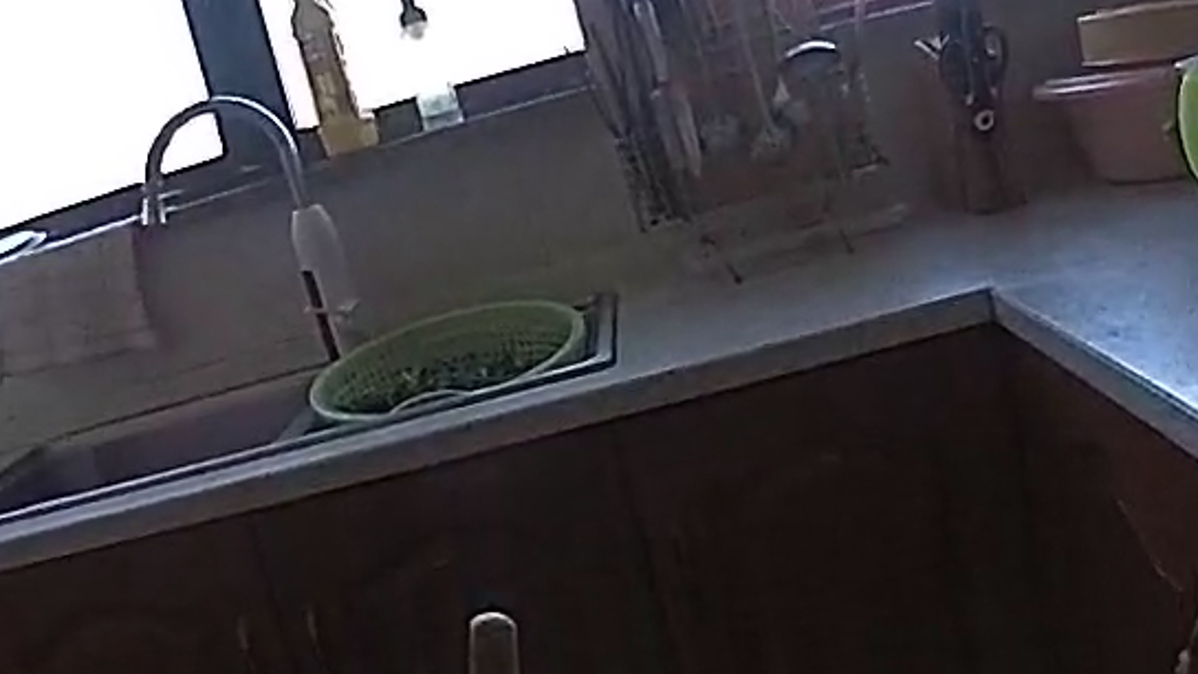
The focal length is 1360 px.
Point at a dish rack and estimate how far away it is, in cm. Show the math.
Pixel: (734, 113)
Endpoints: (599, 115), (862, 50)
Span in pixels = √((862 − 599)² + (115 − 50)²) = 271 px
True span ≈ 30.5 cm
Depth = focal length × true span / span in pixels = 1360 × 30.5 / 271 = 153.1 cm
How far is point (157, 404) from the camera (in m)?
1.795
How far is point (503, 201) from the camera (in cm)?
169.8
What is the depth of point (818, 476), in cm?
119.2
